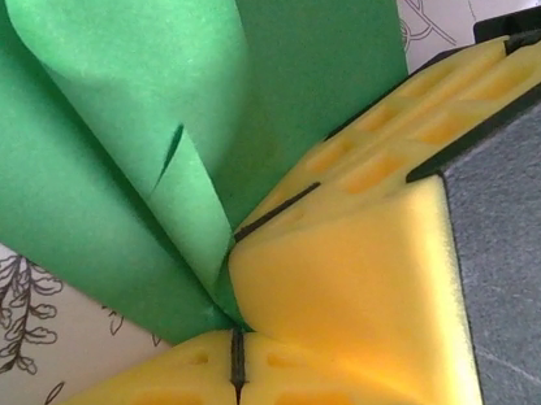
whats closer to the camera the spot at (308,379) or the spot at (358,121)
spot at (308,379)

